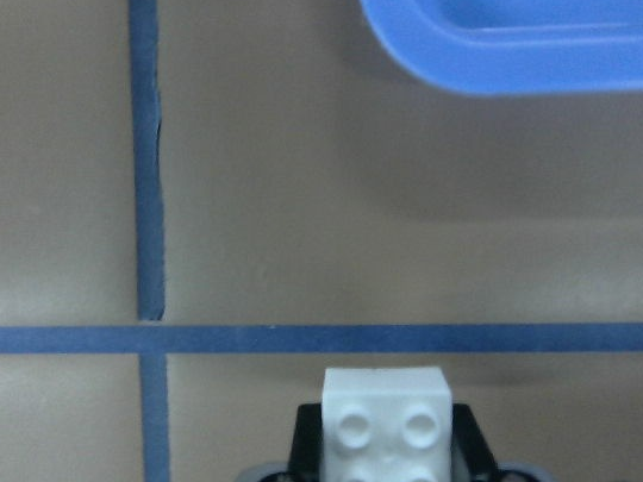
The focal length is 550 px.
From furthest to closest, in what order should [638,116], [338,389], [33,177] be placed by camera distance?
[33,177] > [638,116] > [338,389]

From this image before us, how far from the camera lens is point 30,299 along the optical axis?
0.648 feet

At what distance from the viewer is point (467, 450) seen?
0.426ft

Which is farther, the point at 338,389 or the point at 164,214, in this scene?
the point at 164,214

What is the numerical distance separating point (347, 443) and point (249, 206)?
3.33 inches

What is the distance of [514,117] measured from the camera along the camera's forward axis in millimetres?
178

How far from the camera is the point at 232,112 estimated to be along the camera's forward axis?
0.612ft

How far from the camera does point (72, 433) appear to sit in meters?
0.20

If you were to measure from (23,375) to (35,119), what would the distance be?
0.09m

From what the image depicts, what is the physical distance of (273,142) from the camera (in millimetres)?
186

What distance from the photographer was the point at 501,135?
0.586 ft

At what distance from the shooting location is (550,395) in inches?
7.24

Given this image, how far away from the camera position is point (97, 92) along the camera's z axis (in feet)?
0.63

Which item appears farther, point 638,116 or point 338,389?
point 638,116

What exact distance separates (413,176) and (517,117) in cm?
3.9

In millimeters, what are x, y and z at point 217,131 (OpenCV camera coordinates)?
(-35, -37, 188)

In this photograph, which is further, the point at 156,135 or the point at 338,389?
the point at 156,135

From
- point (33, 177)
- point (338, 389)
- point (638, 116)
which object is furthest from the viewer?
point (33, 177)

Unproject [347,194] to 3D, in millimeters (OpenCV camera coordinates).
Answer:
(9, -16, 184)

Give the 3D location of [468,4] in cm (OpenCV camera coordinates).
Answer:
(4.7, -7.7, 17.5)

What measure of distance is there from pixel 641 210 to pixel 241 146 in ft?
0.44

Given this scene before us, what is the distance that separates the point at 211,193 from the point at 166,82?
0.04 metres
